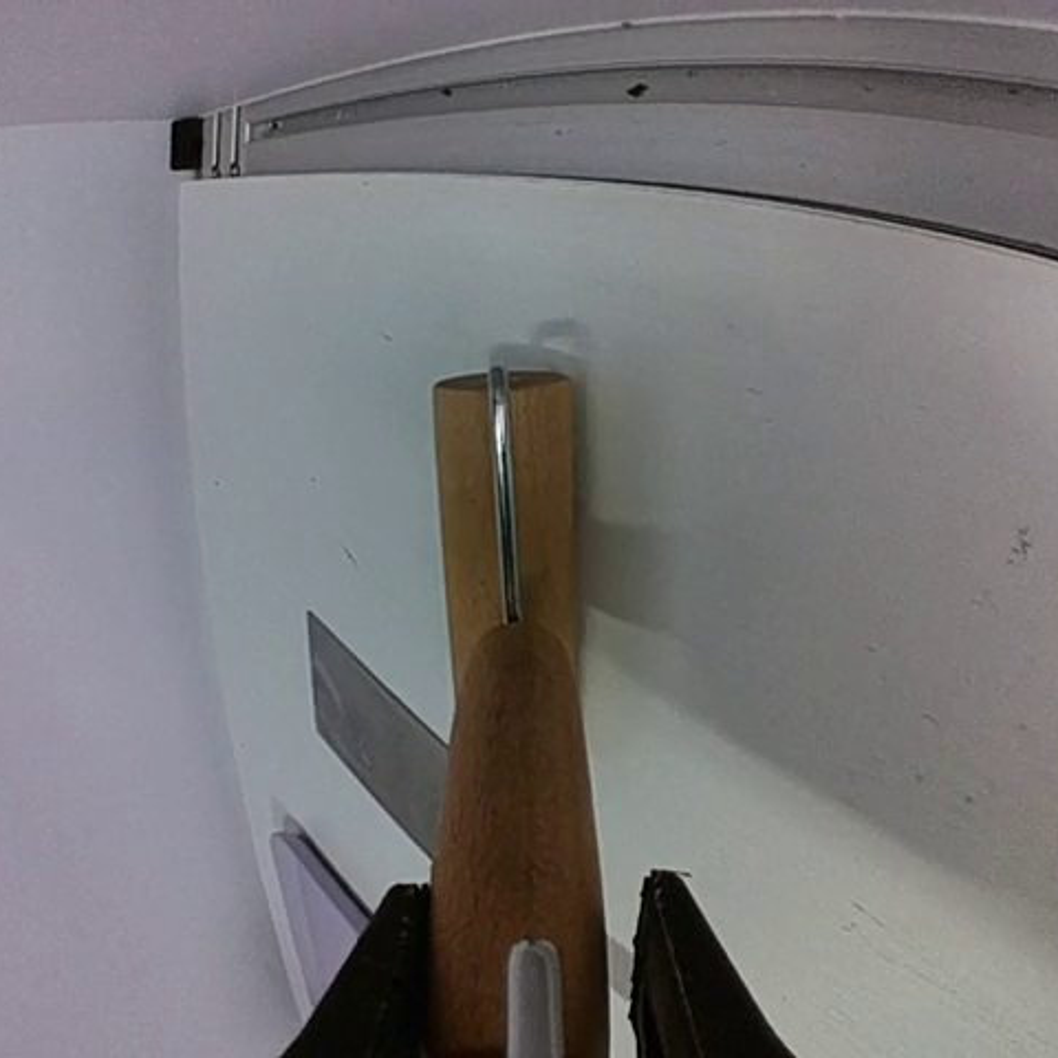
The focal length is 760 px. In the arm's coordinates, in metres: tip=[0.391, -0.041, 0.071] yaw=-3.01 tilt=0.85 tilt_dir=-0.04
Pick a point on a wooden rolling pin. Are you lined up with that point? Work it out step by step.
Wooden rolling pin: at (514, 728)
Where the gripper would land if lowered straight down: (815, 706)
Offset right in the picture ≈ -0.020 m
Offset up in the picture ≈ 0.016 m (measured in the arm's xy plane; from this camera angle, the point appears below the landing spot)
Picture right, in the arm's axes = (cos(yaw), sin(yaw)) = (cos(-3.01), sin(-3.01)) = (-0.991, -0.131)
Picture up, in the arm's axes = (-sin(yaw), cos(yaw)) = (0.131, -0.991)
Move = offset right × picture right + offset up × picture up = -0.020 × (-0.991, -0.131) + 0.016 × (0.131, -0.991) = (0.022, -0.013) m
Target = tip + move = (0.391, -0.041) + (0.022, -0.013) = (0.413, -0.054) m
Length of the move = √(0.022² + (-0.013)²) = 0.026 m
Lined up (within 0.02 m)? 0.026 ≥ 0.02, so no
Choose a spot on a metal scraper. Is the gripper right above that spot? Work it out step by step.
Metal scraper: at (369, 741)
Where the gripper would land if lowered straight down: (815, 706)
Offset right in the picture ≈ -0.189 m
Offset up in the picture ≈ -0.103 m
Picture right, in the arm's axes = (cos(yaw), sin(yaw)) = (cos(-3.01), sin(-3.01)) = (-0.991, -0.131)
Picture up, in the arm's axes = (-sin(yaw), cos(yaw)) = (0.131, -0.991)
Move = offset right × picture right + offset up × picture up = -0.189 × (-0.991, -0.131) + (-0.103) × (0.131, -0.991) = (0.174, 0.127) m
Target = tip + move = (0.391, -0.041) + (0.174, 0.127) = (0.565, 0.086) m
Length of the move = √(0.174² + 0.127²) = 0.215 m
Lined up (within 0.02 m)? 0.215 ≥ 0.02, so no
